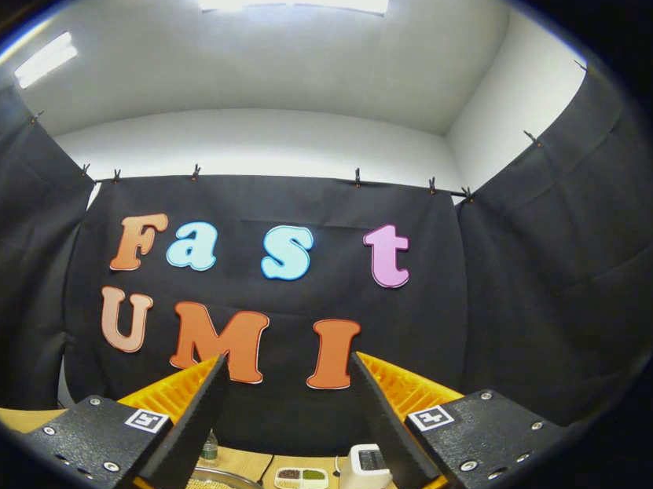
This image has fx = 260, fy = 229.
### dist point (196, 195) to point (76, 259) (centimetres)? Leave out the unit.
73.5

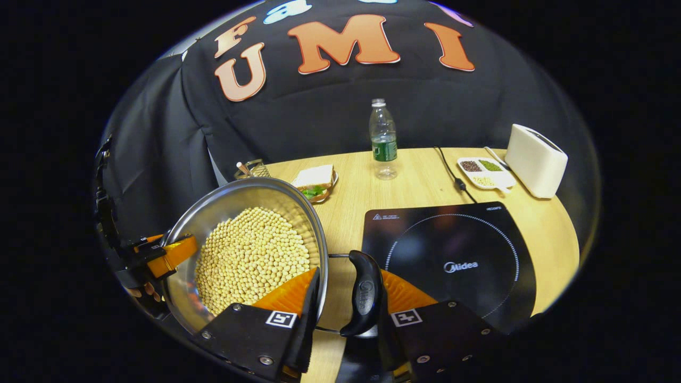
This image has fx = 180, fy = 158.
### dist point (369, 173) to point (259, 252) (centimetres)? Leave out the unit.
39.4

